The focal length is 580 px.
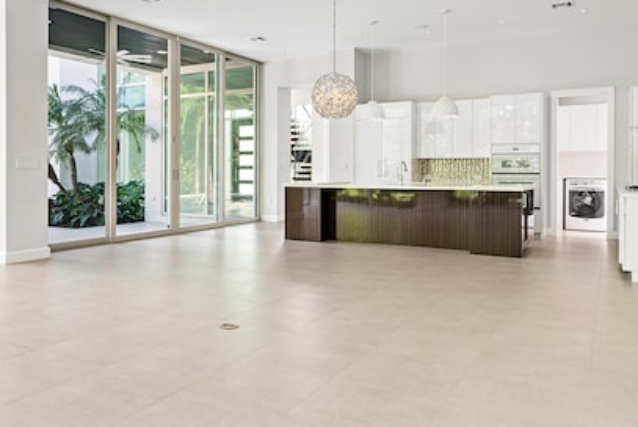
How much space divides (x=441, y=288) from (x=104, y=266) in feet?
11.9

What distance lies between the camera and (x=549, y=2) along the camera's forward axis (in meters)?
8.16

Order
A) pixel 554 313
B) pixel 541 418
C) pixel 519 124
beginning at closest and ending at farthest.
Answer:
pixel 541 418 → pixel 554 313 → pixel 519 124

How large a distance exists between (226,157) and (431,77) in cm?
414

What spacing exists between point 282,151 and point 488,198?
533cm

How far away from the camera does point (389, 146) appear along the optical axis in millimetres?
10843

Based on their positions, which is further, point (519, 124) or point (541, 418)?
point (519, 124)

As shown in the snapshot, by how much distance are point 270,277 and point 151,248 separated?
2.72 meters

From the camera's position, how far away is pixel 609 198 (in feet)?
32.7

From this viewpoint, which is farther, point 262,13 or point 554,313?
point 262,13

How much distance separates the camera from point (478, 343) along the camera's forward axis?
378 cm

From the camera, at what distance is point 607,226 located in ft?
33.3

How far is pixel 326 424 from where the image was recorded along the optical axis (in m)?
2.51

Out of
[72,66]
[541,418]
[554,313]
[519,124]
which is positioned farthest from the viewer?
[519,124]

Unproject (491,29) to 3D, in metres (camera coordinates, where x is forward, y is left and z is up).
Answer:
(9.63, -2.74, 2.97)

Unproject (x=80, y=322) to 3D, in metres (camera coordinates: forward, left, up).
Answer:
(4.01, 1.69, -0.77)

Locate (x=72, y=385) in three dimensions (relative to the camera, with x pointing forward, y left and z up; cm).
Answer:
(283, 123, -86)

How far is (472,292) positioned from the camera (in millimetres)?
5309

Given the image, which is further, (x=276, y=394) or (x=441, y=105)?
(x=441, y=105)

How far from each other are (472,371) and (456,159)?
7847mm

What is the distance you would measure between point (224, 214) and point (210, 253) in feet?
12.8

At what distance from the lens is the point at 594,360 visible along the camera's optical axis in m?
3.52

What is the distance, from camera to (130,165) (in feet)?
29.1
